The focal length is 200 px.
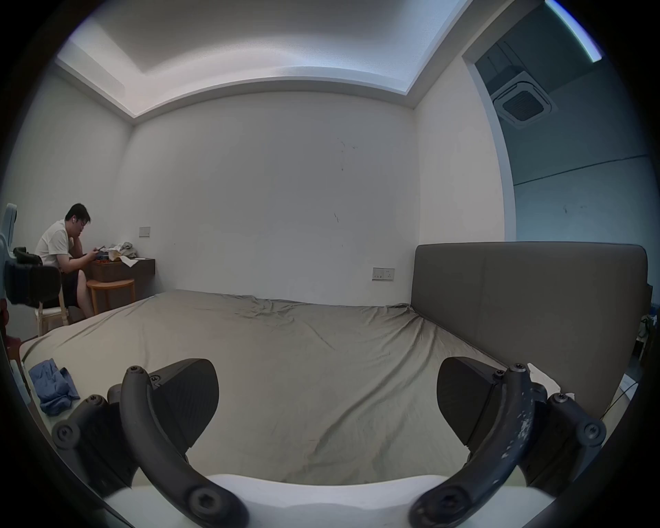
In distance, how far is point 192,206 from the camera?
51.19 inches

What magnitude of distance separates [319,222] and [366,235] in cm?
36.9

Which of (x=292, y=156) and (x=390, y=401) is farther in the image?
(x=292, y=156)

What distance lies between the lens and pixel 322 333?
91.3cm

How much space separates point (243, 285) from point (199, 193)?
851 millimetres

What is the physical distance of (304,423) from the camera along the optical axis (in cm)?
35.8

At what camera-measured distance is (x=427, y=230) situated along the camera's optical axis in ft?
4.383

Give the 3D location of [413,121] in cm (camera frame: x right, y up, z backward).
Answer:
(77.1, 133.1, -139.5)

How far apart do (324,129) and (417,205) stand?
38.43 inches

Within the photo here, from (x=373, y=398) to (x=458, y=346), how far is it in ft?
1.875

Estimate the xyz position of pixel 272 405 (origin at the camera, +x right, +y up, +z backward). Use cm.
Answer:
(-14.9, -36.3, -40.6)

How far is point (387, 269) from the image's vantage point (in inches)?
57.48

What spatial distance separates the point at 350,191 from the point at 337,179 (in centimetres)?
13.0

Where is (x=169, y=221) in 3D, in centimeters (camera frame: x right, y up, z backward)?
(-139.2, 36.8, -129.0)

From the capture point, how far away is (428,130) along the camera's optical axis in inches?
48.15

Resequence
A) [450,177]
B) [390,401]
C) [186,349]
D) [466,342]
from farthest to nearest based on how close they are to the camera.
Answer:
[450,177]
[466,342]
[186,349]
[390,401]

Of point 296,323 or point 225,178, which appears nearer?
point 296,323

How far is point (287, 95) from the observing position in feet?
4.247

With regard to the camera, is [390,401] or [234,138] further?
[234,138]

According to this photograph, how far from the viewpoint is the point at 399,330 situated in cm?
97.4

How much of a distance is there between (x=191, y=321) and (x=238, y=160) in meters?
1.226

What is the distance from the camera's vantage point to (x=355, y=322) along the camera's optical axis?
1101mm

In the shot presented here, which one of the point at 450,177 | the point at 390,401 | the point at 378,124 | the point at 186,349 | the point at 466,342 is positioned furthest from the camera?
the point at 378,124
